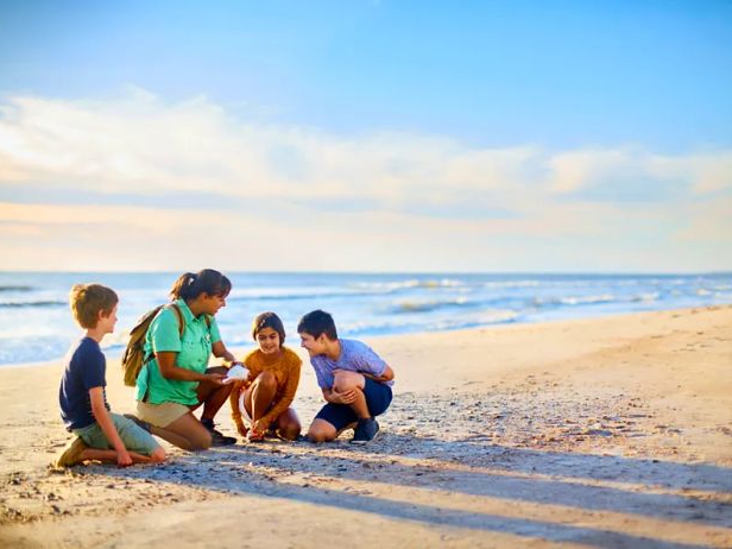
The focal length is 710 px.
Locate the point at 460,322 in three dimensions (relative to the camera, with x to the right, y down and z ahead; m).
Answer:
(2.62, 1.34, 19.65)

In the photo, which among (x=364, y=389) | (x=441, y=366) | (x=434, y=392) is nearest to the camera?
(x=364, y=389)

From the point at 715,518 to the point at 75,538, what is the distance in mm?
3205

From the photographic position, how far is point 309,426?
6331 mm

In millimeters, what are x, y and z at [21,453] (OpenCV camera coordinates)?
(-2656, 1381, 5490)

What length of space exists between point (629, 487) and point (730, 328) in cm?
985

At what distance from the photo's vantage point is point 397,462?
16.1 feet

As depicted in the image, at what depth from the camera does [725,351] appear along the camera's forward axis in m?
9.78

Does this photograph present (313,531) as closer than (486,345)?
Yes

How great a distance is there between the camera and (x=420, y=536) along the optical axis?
344 centimetres

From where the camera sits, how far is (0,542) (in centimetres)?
355

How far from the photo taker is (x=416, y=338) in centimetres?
1427

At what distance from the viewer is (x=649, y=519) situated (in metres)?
3.56

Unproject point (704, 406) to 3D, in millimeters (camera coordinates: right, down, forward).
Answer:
(3044, 1194, 6362)

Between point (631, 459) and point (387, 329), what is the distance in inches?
511

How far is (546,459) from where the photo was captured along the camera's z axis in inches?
192

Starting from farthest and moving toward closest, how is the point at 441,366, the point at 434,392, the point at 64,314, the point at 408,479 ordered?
1. the point at 64,314
2. the point at 441,366
3. the point at 434,392
4. the point at 408,479

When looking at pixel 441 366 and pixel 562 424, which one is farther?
pixel 441 366

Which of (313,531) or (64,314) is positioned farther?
(64,314)

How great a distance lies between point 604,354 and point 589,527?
747cm

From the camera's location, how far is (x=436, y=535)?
344cm

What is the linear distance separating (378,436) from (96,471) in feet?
7.09

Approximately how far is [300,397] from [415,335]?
7379mm
